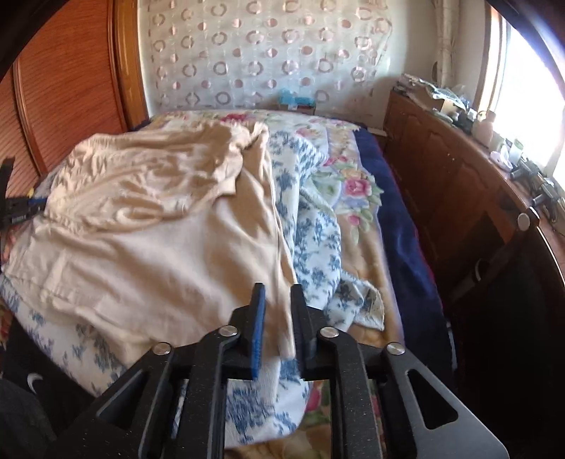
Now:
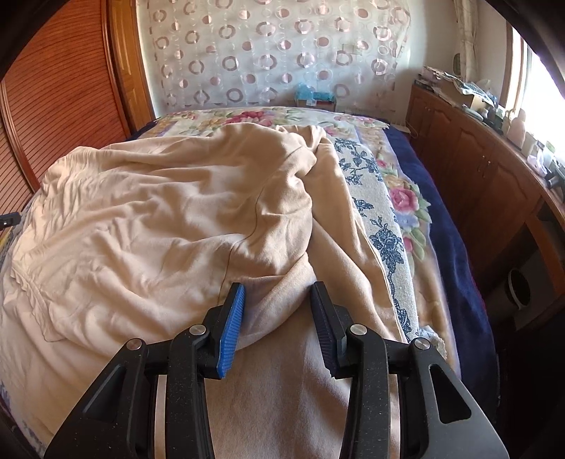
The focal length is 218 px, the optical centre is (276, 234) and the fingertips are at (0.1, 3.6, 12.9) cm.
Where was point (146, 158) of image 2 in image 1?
[155, 141]
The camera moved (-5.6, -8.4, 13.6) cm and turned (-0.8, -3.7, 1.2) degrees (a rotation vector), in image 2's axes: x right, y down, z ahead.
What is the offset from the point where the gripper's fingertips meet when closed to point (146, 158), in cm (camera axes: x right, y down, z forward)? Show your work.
Match in image 1: (155, 141)
Lens distortion: too large to triangulate
Estimated depth: about 20.7 cm
Right of the camera: about -15.1 cm
Down from the camera: about -8.8 cm
Offset = (right, down, depth) - fingertips = (-15.1, -8.8, 20.7) - (0.1, 3.6, 12.9) = (-15.2, -12.4, 7.8) cm
Between the fingers? no
